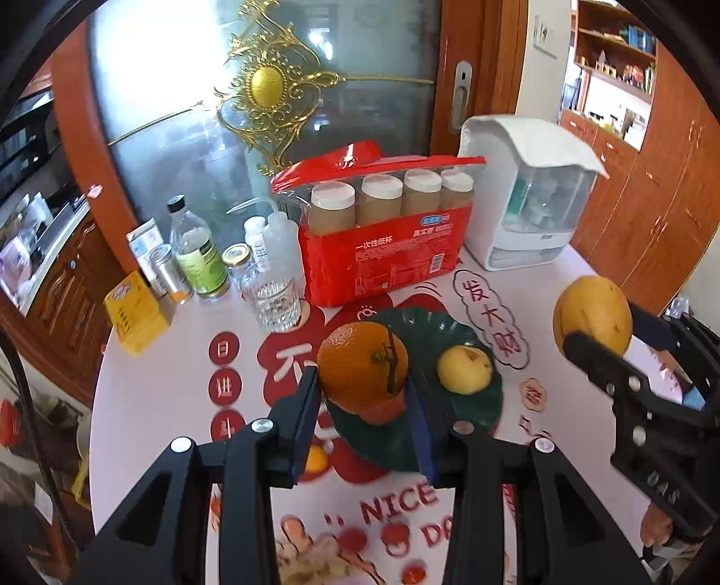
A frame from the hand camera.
Does pixel (480, 249) appear deeper in the image than the dark green leaf-shaped plate at (477, 405)?
yep
Along the viewing direction, how far away is pixel (331, 420)? A rough figure will do.
0.31 m
Need depth of pixel (443, 493) from the camera. A rough figure will do.
0.27 m
whats closer to the camera pixel (279, 157) or pixel (461, 440)
pixel (461, 440)
